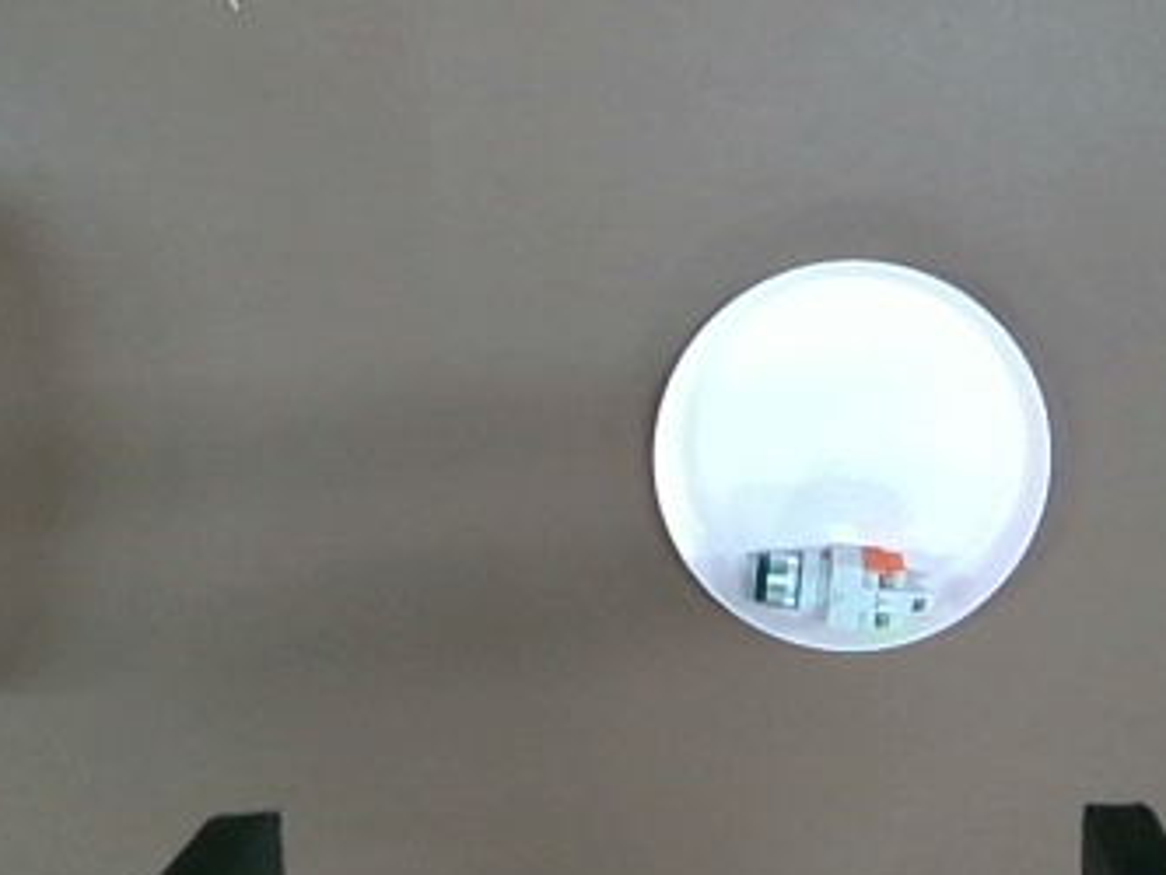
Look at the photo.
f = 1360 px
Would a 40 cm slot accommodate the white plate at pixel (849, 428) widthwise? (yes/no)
Yes.
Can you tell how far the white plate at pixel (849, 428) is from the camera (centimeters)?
It's about 64.4 cm away.
